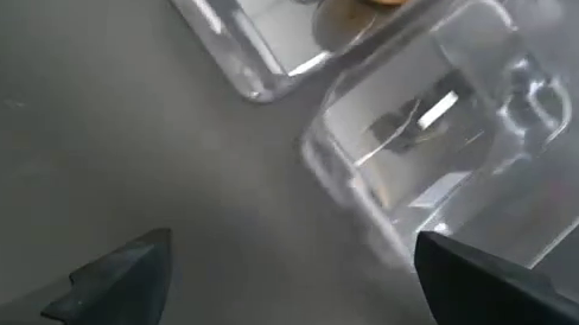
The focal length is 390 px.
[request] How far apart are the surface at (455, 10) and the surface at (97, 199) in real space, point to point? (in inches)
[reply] That's roughly 13.5 in.
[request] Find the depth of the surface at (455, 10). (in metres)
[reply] The surface at (455, 10) sits about 0.358 m away.
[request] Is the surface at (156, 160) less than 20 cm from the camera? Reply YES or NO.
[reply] NO
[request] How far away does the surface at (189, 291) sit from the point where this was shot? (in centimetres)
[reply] Maybe 29.3 cm.
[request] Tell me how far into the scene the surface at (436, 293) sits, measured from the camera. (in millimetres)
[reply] I'd say 98 mm.
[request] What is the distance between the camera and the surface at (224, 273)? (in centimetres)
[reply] About 29.8 cm.
